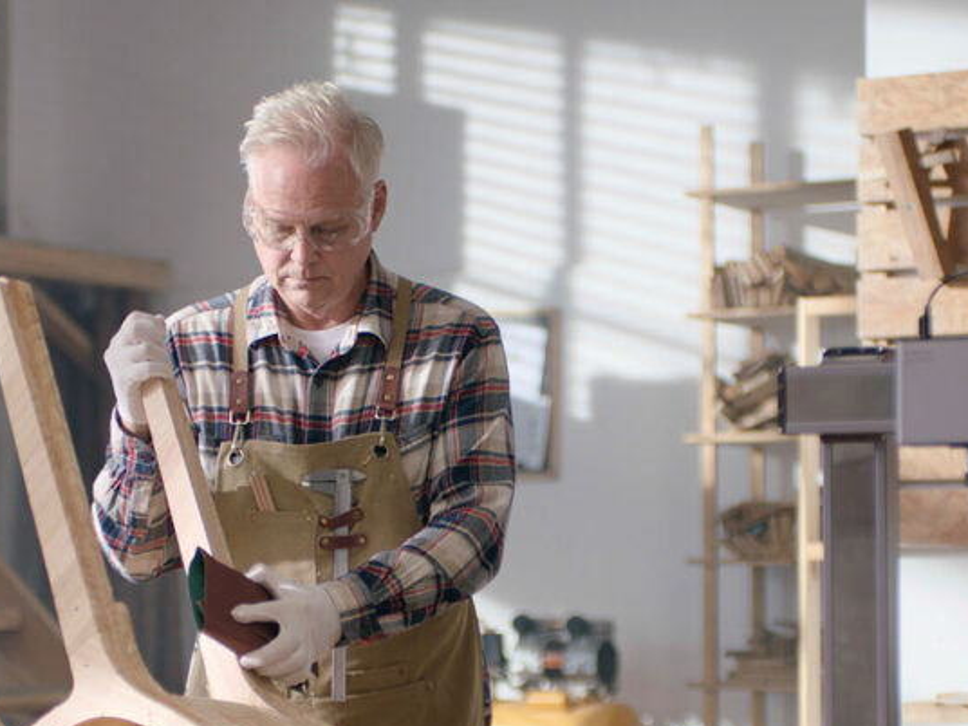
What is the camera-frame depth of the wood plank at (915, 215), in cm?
388.1
